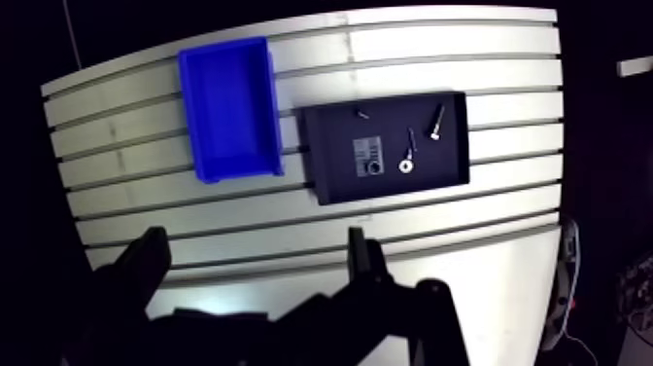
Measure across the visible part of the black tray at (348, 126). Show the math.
Real span ~ 12.9 cm
Edges: (382, 98), (396, 193)
Apparent span = sqrt((396 - 382)**2 + (193 - 98)**2) = 96 px
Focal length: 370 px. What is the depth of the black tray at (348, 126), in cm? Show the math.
Distance from the camera = focal length * real span / apparent span = 370 * 12.9 / 96 = 49.7 cm
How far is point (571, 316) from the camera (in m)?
1.753
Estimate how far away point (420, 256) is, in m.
0.538
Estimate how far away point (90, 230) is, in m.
0.513
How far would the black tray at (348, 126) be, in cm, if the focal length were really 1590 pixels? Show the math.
Distance from the camera = focal length * real span / apparent span = 1590 * 12.9 / 96 = 213.7 cm
